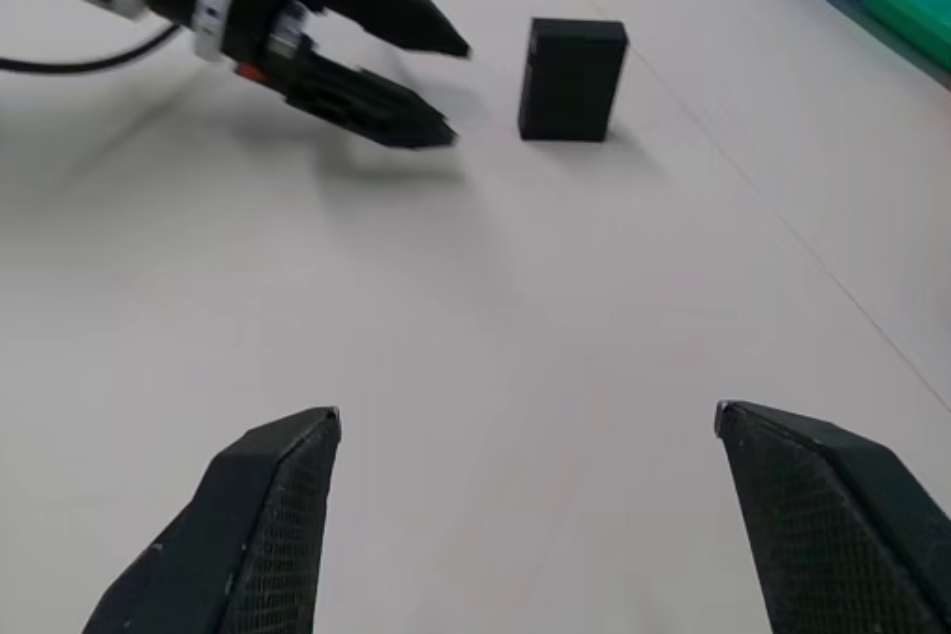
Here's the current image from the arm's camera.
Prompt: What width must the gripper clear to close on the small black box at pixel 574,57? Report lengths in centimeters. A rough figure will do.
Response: 4 cm

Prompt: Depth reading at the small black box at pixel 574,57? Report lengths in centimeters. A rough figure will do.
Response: 33 cm

